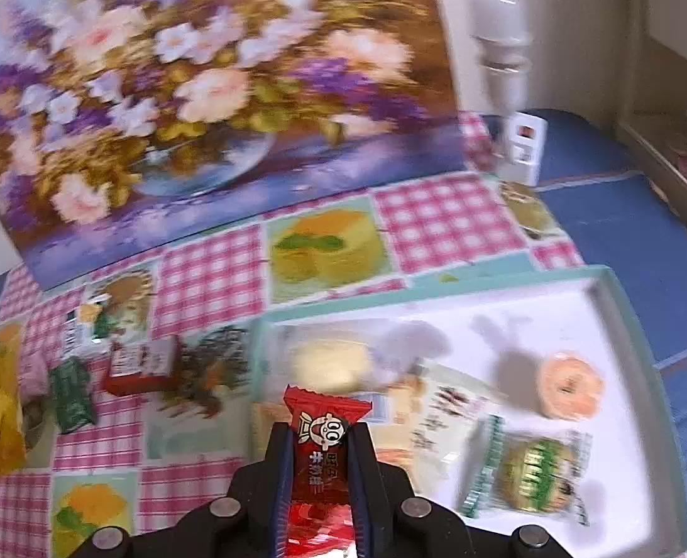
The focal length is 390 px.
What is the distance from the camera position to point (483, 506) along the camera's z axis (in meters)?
0.207

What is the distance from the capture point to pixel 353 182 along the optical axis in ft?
1.380

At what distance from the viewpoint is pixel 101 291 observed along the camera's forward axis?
1.357 feet

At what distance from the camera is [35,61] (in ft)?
0.919

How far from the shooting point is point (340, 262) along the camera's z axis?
36.4 cm

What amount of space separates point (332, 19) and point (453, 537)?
403mm

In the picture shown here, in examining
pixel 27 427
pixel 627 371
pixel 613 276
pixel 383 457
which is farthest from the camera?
pixel 27 427

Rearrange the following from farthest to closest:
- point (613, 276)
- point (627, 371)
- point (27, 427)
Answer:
point (27, 427) → point (613, 276) → point (627, 371)

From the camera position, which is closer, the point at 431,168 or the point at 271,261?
the point at 271,261

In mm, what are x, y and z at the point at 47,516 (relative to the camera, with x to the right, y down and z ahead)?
(-288, 222, 239)

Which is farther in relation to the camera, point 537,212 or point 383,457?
point 537,212

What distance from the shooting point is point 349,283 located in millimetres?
346

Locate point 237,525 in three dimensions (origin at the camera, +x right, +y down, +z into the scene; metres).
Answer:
(-0.022, 0.051, 0.066)

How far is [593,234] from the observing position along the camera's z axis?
0.334m

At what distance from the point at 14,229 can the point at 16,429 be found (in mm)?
420

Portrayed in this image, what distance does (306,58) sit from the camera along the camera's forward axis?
340mm

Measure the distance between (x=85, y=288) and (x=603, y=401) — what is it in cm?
57.9

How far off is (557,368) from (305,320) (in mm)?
193

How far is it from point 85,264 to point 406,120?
43.8cm

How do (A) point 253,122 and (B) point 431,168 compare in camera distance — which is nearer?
(A) point 253,122

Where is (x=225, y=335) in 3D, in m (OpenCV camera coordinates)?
(-0.106, 0.050, 0.335)

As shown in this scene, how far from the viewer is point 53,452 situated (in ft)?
0.933

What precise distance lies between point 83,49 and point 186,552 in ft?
1.503
